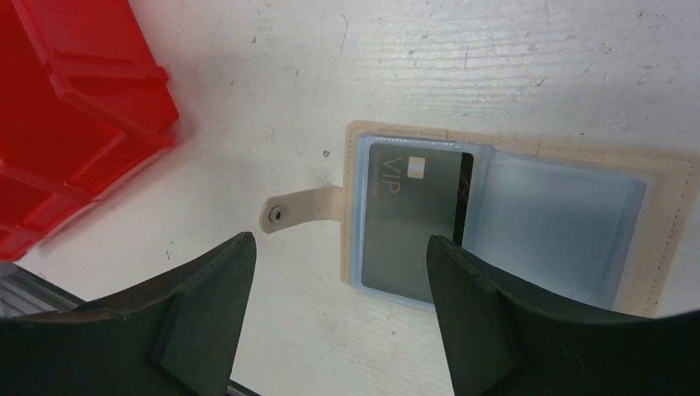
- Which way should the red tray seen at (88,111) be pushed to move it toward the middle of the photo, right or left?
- Right.
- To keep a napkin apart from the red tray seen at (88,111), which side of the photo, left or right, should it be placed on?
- Right.
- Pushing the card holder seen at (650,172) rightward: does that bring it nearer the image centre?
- No.
